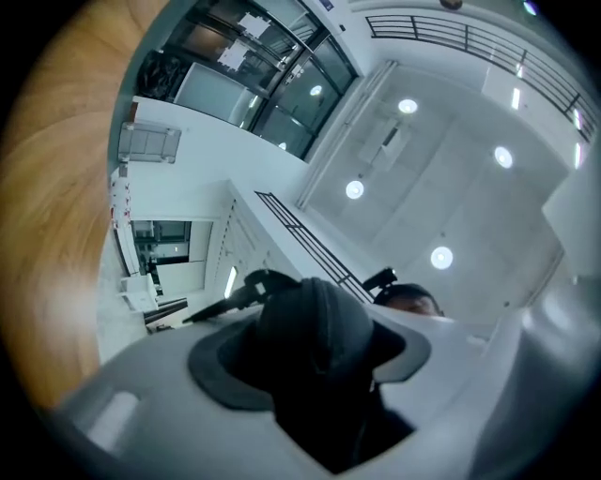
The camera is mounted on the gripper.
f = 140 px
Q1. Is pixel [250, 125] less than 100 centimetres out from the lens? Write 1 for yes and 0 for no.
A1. 0

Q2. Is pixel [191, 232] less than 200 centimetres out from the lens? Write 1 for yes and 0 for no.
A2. 0

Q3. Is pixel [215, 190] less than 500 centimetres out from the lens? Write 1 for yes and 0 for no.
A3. 1

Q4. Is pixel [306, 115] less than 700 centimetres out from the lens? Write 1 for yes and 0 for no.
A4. 1

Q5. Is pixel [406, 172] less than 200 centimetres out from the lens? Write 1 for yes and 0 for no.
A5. 0

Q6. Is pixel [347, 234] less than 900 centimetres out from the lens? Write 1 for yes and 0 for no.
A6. 1

